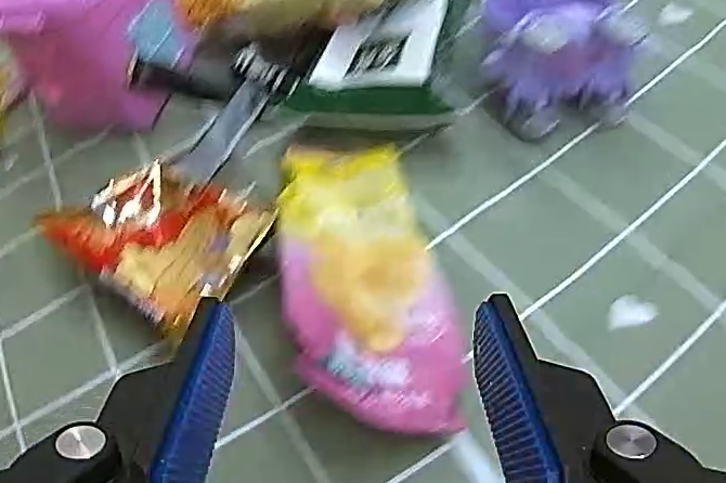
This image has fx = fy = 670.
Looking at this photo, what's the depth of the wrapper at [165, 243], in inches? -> Around 10 in.
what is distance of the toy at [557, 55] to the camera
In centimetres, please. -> Around 26 cm.
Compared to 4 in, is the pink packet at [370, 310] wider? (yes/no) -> no
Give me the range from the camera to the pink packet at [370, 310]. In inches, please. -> Around 9 in.
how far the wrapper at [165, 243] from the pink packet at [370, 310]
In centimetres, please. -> My estimate is 9 cm.
